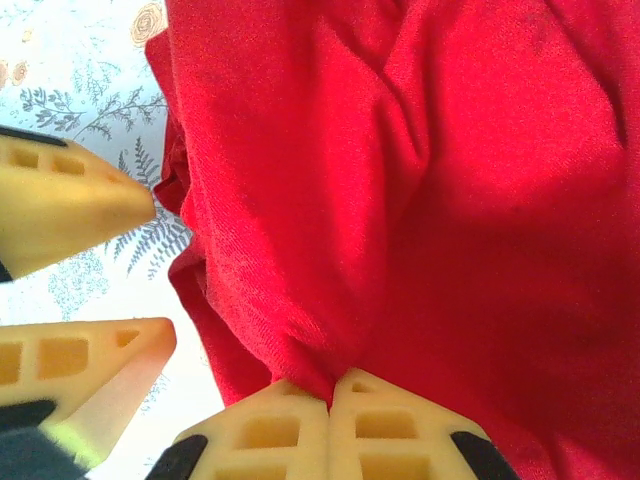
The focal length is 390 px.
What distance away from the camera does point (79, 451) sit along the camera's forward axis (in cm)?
9.2

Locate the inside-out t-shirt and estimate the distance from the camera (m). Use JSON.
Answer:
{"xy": [430, 199], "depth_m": 0.155}

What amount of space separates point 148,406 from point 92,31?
30.6 cm

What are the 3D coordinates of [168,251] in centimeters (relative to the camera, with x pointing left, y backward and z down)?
(10.0, -25.3, 0.8)

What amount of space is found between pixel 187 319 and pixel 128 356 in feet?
0.48

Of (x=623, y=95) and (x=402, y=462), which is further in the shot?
(x=623, y=95)

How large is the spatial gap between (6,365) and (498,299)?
15.0 cm

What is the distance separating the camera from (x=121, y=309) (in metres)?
0.27

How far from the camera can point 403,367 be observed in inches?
5.62

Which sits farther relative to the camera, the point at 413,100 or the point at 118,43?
the point at 118,43

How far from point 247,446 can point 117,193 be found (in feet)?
0.36

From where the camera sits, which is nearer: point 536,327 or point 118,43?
point 536,327

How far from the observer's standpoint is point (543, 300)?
0.468 ft

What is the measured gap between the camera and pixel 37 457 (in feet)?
0.28

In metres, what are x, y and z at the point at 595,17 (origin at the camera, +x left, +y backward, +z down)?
(-0.104, -0.147, -0.085)

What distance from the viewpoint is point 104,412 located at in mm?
93

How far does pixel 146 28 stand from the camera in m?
0.29

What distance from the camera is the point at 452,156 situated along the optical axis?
153 mm
